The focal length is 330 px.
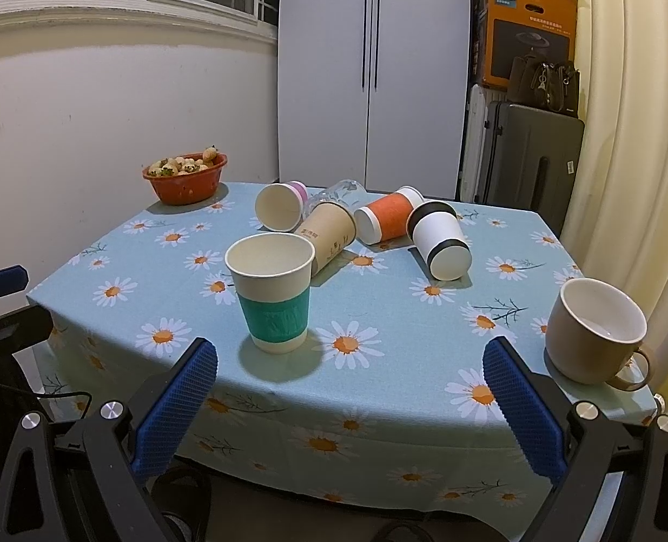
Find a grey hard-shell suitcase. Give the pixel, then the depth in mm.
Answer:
[529,162], 1054 mm

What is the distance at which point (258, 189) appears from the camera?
68.1cm

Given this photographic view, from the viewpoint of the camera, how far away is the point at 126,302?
345 millimetres

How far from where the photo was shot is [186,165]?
60.2 centimetres

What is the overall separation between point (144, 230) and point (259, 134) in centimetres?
126.9

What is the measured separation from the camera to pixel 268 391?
0.845 ft

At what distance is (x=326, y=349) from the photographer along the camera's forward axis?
0.299 meters

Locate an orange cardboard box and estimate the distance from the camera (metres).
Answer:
(529, 34), 0.947 metres

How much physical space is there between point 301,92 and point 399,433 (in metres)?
1.745

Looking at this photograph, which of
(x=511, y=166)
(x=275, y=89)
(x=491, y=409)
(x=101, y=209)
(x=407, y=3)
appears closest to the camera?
(x=491, y=409)

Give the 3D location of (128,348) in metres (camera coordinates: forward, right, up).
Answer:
(0.286, -0.210, -0.082)

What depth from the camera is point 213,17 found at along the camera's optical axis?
93.8 centimetres

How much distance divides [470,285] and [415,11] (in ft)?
5.143

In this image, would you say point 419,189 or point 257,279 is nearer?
point 257,279

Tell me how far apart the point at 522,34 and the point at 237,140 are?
137.5 cm

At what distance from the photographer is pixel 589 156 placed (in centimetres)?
91.4

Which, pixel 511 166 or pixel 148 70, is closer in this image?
pixel 148 70

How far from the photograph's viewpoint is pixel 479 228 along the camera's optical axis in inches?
20.74

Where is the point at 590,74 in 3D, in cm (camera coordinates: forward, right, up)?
(82.3, 99.4, 74.6)

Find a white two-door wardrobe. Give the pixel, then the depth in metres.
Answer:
[372, 37], 1.356 metres
